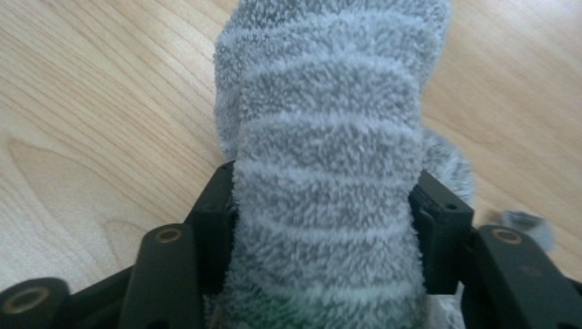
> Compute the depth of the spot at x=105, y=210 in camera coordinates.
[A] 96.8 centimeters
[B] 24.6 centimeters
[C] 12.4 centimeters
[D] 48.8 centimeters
C
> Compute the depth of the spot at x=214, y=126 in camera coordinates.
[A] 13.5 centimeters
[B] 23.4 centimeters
A
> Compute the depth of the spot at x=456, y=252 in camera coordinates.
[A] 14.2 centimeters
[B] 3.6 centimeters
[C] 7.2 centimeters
C
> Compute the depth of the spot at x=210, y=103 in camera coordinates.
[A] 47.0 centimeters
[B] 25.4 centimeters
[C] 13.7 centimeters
C
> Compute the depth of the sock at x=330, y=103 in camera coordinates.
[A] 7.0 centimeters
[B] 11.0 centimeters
A
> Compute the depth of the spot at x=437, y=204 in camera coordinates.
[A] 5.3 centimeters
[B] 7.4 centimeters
B
